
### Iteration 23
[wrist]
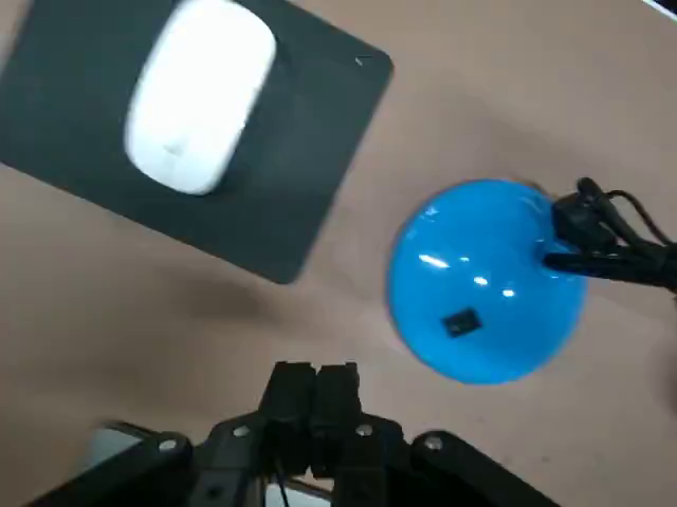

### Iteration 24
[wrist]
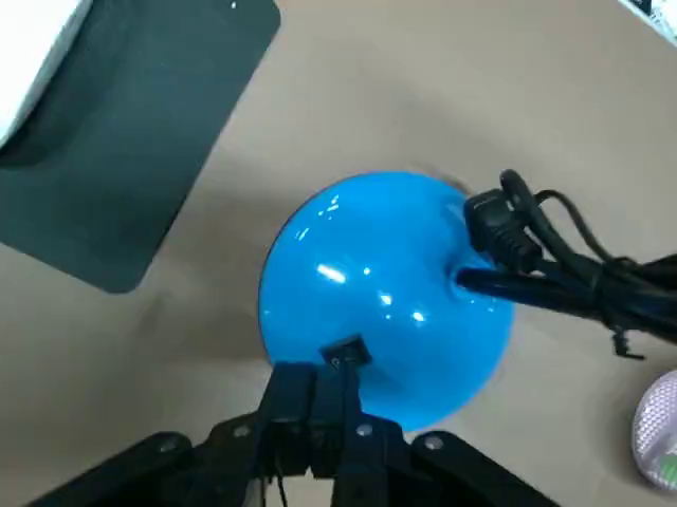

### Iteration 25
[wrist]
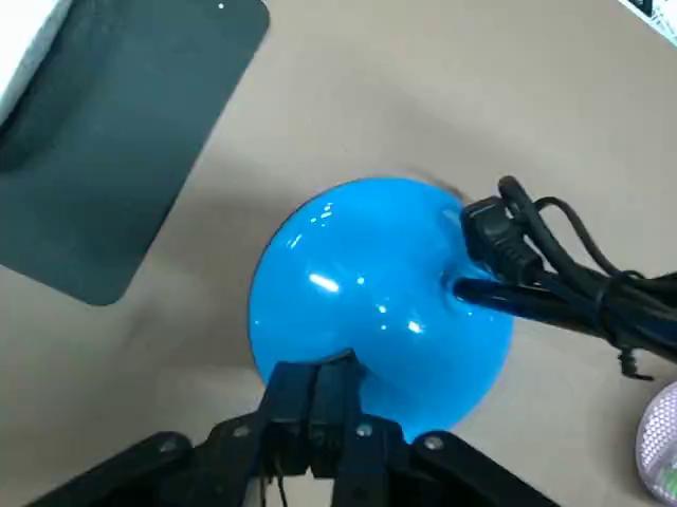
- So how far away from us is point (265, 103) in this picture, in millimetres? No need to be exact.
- The distance between the lens and point (265, 103) is 196 millimetres.
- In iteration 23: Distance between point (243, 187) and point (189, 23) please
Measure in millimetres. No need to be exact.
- In the real scene, point (243, 187) and point (189, 23) are separated by 94 millimetres, point to point.
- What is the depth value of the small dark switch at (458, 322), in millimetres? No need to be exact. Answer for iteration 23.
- Measured from the camera, the small dark switch at (458, 322) is 244 millimetres away.
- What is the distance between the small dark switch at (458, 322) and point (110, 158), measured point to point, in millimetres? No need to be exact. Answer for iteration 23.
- The distance from the small dark switch at (458, 322) to point (110, 158) is 231 millimetres.
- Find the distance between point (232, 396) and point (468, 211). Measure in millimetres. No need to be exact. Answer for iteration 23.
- The direct distance between point (232, 396) and point (468, 211) works out to 195 millimetres.
